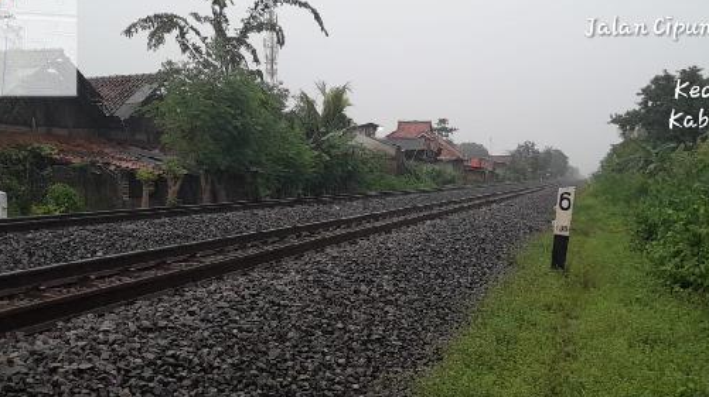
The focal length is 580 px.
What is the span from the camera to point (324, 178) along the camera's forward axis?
27647mm

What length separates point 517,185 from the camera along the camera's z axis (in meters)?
48.9

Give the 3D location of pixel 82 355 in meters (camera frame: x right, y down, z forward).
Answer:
(-1.81, 1.06, 4.09)

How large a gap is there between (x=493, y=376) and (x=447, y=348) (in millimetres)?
837

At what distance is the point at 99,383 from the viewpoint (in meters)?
3.71

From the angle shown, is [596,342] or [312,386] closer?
[312,386]

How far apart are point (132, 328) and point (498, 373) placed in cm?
299

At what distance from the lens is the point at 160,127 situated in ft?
83.9

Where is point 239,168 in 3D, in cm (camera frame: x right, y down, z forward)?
(-414, -108, 2185)

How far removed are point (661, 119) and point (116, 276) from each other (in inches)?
1322

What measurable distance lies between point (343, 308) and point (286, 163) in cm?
1847

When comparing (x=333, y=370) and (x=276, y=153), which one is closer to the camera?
(x=333, y=370)

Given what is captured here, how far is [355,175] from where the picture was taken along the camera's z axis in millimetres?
29776

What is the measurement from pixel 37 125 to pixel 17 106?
1266 millimetres

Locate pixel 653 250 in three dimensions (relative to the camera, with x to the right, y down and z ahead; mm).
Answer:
(5005, 877, 9244)

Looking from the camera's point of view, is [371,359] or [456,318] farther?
[456,318]

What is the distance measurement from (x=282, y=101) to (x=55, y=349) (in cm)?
2751

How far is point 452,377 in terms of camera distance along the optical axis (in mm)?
4685

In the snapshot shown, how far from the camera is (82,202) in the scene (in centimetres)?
1821

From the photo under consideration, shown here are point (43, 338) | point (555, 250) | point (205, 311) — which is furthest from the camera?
point (555, 250)

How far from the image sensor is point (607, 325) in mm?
6092

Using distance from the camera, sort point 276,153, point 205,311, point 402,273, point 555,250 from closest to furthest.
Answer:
point 205,311 < point 402,273 < point 555,250 < point 276,153

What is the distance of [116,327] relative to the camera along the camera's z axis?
4.67m
